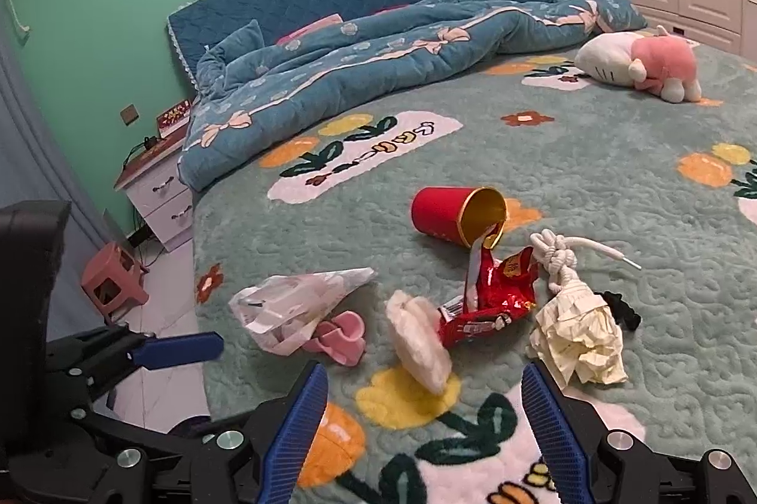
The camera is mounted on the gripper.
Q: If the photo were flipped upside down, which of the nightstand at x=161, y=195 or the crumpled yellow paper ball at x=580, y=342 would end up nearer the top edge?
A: the crumpled yellow paper ball
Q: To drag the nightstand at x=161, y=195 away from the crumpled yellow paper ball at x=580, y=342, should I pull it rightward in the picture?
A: no
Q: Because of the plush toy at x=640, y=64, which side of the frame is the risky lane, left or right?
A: right
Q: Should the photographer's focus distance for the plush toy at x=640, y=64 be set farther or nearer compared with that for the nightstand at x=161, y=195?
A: nearer
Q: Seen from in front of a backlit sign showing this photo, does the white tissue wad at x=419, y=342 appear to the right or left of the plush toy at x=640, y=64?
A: left
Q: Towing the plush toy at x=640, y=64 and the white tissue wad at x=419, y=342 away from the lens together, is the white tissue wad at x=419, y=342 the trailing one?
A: yes
